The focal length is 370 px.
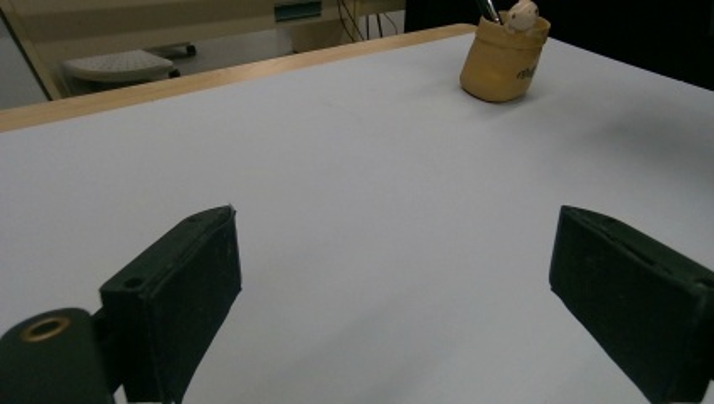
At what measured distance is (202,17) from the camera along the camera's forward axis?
1290 mm

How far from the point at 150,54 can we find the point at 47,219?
1.760m

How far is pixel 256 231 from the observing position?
242 mm

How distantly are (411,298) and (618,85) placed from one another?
1.501ft

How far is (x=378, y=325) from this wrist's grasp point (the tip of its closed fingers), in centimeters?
10.3

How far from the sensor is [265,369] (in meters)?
0.175

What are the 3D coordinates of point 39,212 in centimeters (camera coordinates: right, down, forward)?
(-21.2, 0.8, 24.2)

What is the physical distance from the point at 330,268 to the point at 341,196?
0.222 ft

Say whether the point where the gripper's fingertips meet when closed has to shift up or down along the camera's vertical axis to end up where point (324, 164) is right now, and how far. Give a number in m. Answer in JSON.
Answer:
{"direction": "up", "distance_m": 0.037}

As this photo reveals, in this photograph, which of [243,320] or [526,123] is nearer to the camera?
[243,320]

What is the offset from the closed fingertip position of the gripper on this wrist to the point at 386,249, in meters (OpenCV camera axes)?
(0.009, 0.025, 0.123)

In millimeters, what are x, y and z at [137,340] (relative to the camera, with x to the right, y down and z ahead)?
(-37, 24, 61)

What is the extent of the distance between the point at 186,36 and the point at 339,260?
137.2 cm

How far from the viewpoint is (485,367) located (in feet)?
0.595

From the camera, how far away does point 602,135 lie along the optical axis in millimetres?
367

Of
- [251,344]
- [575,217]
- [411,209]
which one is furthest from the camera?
[411,209]

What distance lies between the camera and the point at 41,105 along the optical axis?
0.385 metres

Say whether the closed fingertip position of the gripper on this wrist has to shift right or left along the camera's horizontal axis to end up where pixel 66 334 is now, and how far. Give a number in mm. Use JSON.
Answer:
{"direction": "left", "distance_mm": 56}

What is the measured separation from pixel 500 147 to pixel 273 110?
0.223 m

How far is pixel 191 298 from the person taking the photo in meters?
0.073

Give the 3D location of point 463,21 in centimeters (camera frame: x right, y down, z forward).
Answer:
(39.1, -65.0, 130.8)

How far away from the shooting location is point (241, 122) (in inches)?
13.61

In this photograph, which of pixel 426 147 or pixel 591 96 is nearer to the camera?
pixel 426 147

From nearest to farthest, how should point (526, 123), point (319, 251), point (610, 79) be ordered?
point (319, 251)
point (526, 123)
point (610, 79)

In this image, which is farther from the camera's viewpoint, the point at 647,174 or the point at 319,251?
the point at 647,174

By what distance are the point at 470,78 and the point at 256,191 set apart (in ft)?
0.895

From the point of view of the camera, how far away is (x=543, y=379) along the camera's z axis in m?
0.178
